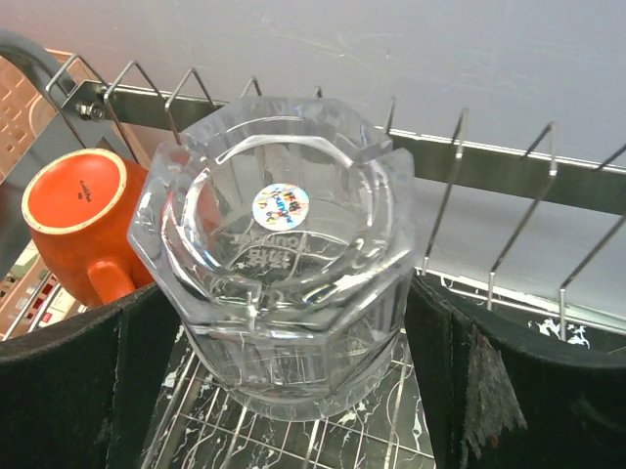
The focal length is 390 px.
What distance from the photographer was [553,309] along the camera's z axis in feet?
1.614

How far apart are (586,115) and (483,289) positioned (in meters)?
0.271

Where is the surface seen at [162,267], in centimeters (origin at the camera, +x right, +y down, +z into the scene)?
(-4.1, 0.8, 10.4)

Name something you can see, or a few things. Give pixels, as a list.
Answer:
- clear glass [279, 244]

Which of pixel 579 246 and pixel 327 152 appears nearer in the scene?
pixel 327 152

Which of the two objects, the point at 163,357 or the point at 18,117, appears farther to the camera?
the point at 18,117

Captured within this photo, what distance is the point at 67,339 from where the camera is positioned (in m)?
0.080

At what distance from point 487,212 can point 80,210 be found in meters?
0.397

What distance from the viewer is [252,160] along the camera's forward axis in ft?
0.402

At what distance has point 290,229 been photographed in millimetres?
113

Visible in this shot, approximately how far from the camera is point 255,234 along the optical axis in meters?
0.113

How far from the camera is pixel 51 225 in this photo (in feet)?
0.429

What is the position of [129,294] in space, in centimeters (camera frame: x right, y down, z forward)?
(-5.6, 1.7, 11.6)

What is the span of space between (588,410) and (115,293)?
14.0 cm

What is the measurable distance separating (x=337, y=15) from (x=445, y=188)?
0.209 metres

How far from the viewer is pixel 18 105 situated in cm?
40.6

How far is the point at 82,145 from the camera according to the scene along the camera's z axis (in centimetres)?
20.7

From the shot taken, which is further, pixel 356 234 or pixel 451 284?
pixel 451 284
